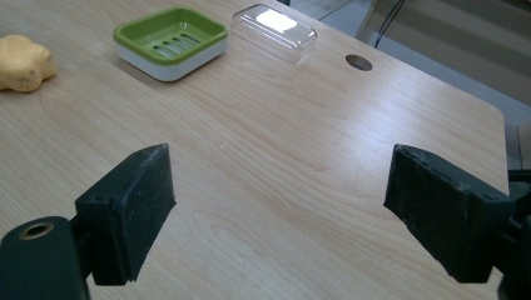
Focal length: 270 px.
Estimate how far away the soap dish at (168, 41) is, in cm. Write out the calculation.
Actual span ≈ 13.6 cm
Edge pixels: (125, 60), (223, 26)
Apparent span = sqrt((223 - 125)^2 + (60 - 26)^2) = 104 px
Depth = focal length * actual span / apparent span = 270 * 13.6 / 104 = 35.3 cm
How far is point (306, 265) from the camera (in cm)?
22.5
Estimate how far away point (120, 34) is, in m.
0.316
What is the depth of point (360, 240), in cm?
25.0
